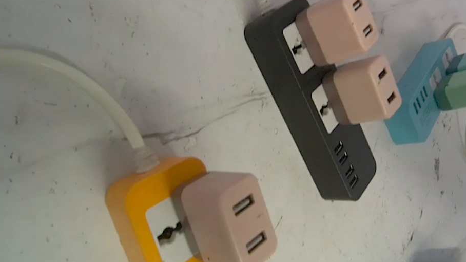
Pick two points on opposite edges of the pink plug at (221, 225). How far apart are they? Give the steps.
Real size: about 4.0 cm
Edge pixels: (193, 235), (267, 210)
Apparent size = sqrt((267 - 193)^2 + (235 - 210)^2) = 78 px
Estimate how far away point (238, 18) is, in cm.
26.5
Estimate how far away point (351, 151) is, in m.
0.289
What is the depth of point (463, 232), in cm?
49.0
